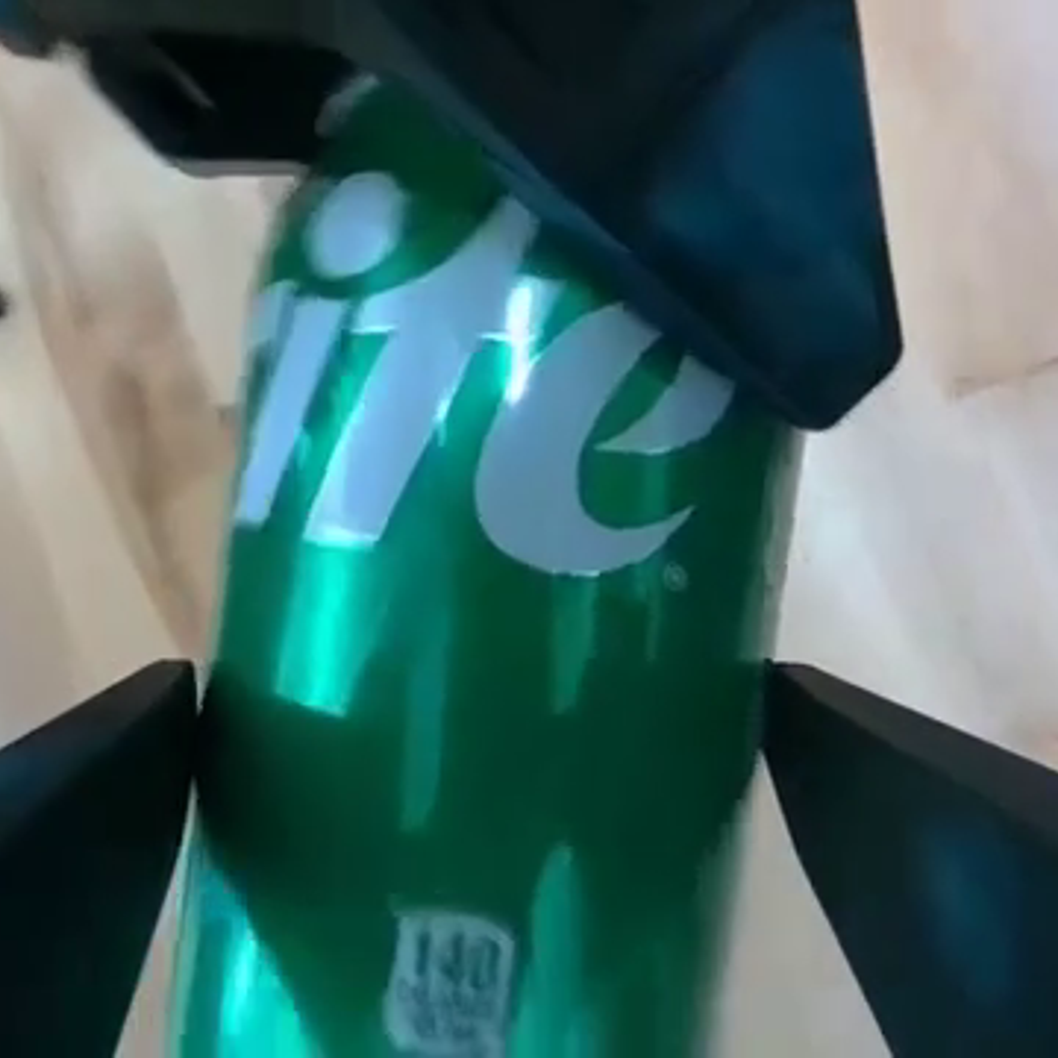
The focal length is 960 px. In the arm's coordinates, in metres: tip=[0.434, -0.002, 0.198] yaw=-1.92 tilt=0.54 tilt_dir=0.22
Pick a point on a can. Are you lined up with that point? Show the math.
Can: at (492, 589)
Spot straight below the gripper: (484, 704)
Gap right in the image ≈ 0.008 m
Gap up in the image ≈ 0.013 m
Image right, in the arm's axes = (cos(yaw), sin(yaw)) = (cos(-1.92), sin(-1.92)) = (-0.342, -0.940)
Image up, in the arm's axes = (-sin(yaw), cos(yaw)) = (0.940, -0.342)
Move = gap right × image right + gap up × image up = 0.008 × (-0.342, -0.940) + 0.013 × (0.940, -0.342) = (0.009, -0.012) m
New position = tip + move = (0.434, -0.002) + (0.009, -0.012) = (0.443, -0.014) m
Length of the move = √(0.009² + (-0.012)²) = 0.015 m
Lined up (within 0.02 m)? 0.015 < 0.02, so yes
